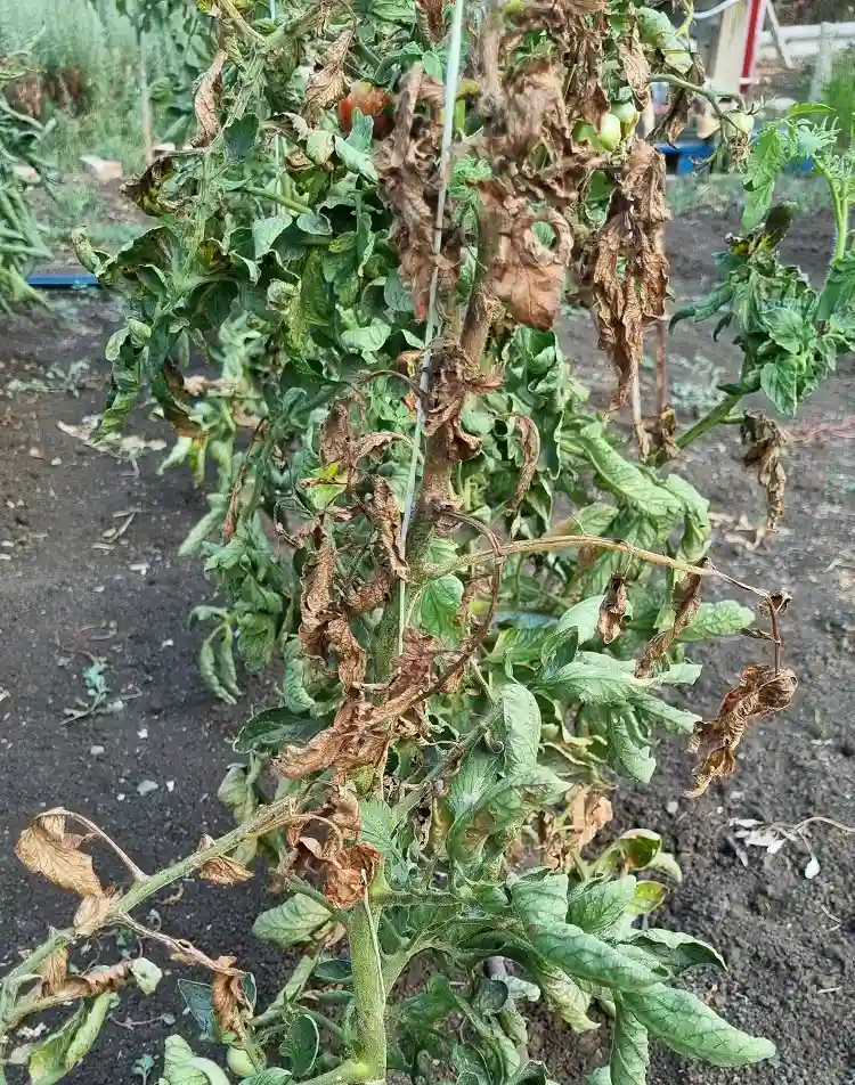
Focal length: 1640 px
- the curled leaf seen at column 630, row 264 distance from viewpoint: 98.3 cm.
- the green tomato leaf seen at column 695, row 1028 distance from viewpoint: 88.5 cm.
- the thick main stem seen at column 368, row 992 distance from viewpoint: 103.2 cm.
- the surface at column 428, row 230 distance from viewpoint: 87.9 cm.
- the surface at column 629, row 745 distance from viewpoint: 105.1 cm.
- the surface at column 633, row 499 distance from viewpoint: 130.2 cm.
